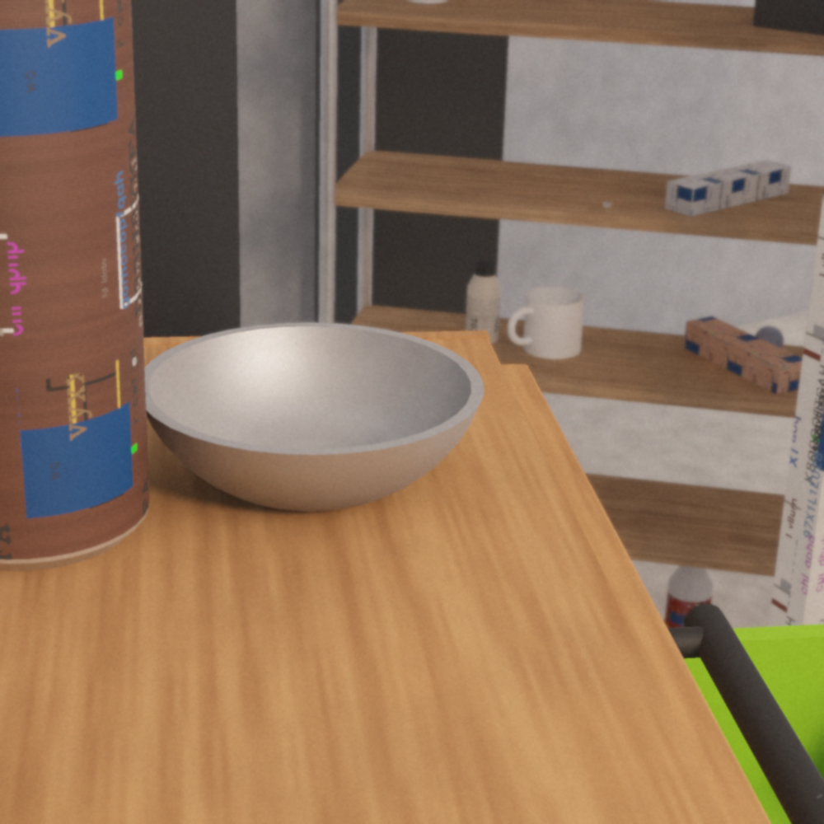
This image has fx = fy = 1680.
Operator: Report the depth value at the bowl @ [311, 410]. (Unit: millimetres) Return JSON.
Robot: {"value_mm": 433}
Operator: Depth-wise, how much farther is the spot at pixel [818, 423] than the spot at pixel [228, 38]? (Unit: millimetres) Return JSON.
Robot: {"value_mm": 466}
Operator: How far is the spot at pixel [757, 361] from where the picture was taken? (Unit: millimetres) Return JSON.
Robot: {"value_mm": 2182}
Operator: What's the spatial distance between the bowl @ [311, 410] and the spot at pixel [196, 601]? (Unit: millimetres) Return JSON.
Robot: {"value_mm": 91}
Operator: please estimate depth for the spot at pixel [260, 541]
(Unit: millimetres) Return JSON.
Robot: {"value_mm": 380}
